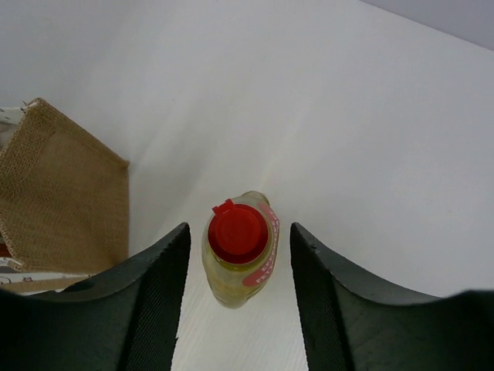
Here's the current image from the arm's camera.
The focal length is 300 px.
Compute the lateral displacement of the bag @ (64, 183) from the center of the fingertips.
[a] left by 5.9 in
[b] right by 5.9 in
a
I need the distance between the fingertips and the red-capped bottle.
0.5 in
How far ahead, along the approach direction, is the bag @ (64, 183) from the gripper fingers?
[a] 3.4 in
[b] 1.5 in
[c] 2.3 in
a
